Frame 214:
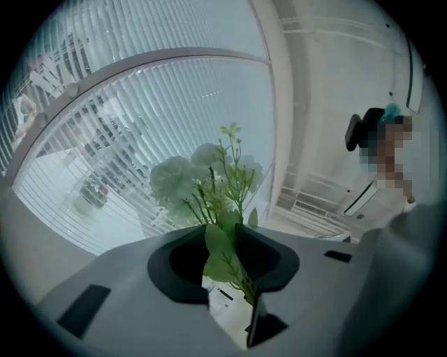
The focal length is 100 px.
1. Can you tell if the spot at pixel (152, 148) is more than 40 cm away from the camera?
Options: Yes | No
No
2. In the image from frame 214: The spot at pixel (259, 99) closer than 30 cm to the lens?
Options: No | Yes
No
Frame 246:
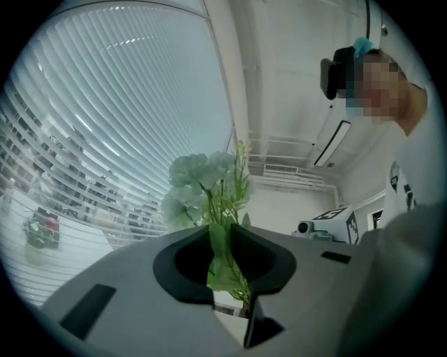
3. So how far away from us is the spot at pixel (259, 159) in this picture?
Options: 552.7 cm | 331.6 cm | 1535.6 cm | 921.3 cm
331.6 cm
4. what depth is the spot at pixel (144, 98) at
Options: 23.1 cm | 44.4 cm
23.1 cm
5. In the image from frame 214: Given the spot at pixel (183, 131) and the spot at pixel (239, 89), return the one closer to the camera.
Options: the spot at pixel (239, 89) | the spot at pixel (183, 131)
the spot at pixel (183, 131)
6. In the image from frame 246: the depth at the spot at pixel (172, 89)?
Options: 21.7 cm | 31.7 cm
31.7 cm
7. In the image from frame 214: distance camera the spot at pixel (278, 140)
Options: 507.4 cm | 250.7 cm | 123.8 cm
123.8 cm
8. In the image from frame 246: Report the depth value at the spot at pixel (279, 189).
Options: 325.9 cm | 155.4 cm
325.9 cm
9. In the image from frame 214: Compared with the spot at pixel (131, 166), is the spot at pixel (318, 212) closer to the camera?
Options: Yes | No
No
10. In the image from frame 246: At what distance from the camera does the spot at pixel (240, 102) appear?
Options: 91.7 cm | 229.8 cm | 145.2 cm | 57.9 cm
145.2 cm
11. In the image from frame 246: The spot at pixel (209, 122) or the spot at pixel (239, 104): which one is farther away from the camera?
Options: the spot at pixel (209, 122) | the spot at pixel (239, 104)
the spot at pixel (239, 104)
